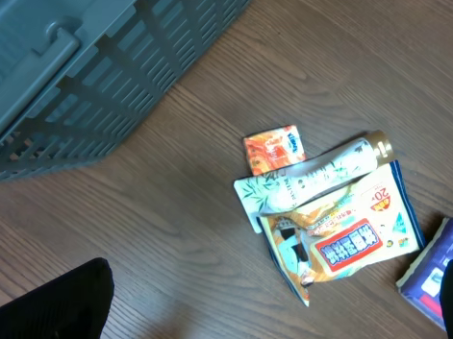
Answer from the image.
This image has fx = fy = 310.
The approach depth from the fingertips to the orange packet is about 31 cm.
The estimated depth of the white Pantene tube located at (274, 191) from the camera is 41 cm.
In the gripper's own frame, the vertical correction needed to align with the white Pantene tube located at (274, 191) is 14 cm down.
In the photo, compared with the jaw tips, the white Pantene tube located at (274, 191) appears higher.
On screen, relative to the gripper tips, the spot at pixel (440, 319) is lower.
